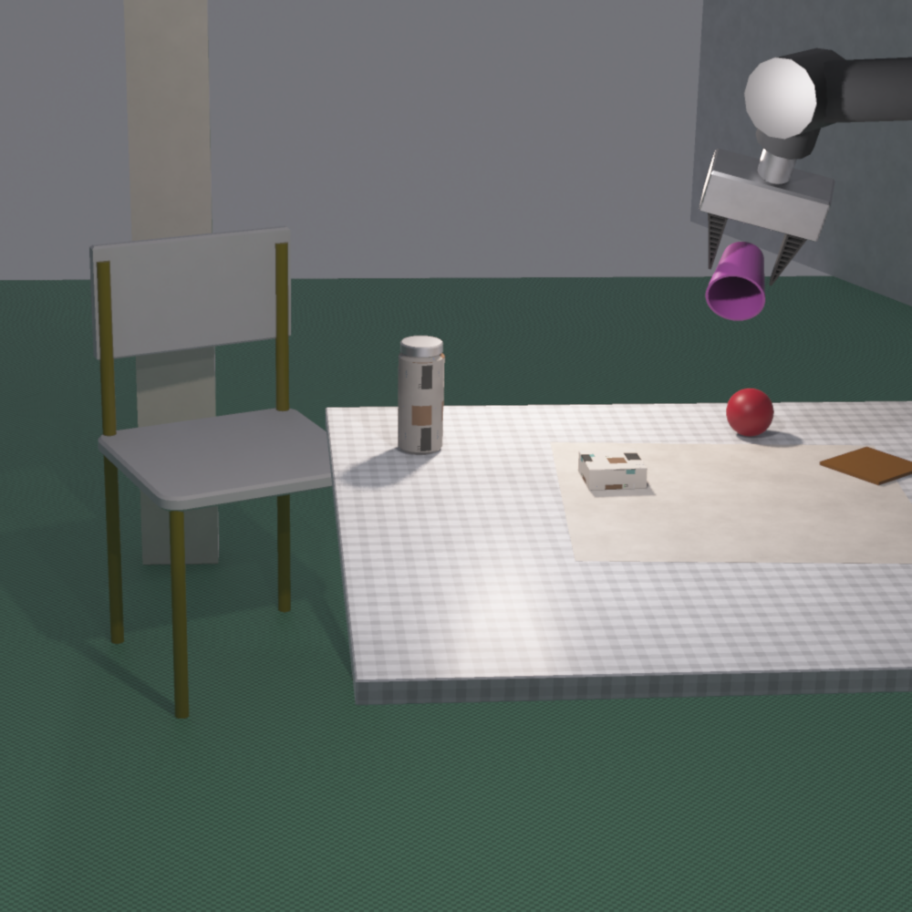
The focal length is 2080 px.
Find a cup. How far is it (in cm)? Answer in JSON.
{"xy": [738, 283], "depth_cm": 265.1}
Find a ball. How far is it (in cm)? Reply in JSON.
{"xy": [750, 412], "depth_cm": 286.8}
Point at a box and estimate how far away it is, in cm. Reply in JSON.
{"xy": [612, 470], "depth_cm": 268.7}
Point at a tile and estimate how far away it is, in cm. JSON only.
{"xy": [870, 465], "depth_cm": 278.8}
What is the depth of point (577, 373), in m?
6.20
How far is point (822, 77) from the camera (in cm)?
236.3
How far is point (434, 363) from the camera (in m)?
2.76
